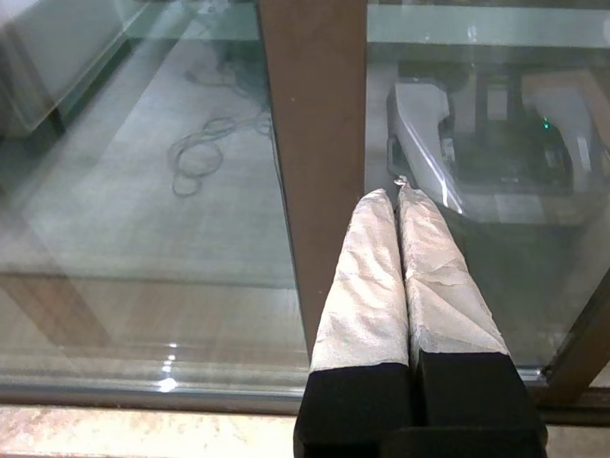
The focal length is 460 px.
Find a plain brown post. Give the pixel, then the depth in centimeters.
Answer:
[315,131], 39.3 centimeters

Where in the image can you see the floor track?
[109,385]

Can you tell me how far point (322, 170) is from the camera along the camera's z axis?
1.392 feet

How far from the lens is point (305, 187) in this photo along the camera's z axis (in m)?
0.444

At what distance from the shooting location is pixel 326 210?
0.464 meters

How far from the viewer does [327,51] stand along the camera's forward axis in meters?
0.339

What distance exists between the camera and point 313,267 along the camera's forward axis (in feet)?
1.765

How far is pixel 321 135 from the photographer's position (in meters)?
0.395

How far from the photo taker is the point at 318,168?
0.423 m

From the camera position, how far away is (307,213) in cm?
47.0
